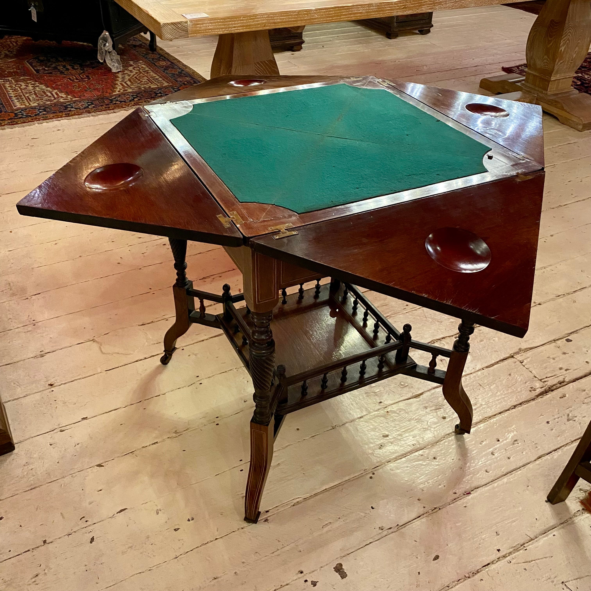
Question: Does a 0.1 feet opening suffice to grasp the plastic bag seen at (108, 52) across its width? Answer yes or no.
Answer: no

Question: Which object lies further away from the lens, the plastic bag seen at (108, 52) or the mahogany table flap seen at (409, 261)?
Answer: Depth comparison of the plastic bag seen at (108, 52) and the mahogany table flap seen at (409, 261): the farther is the plastic bag.

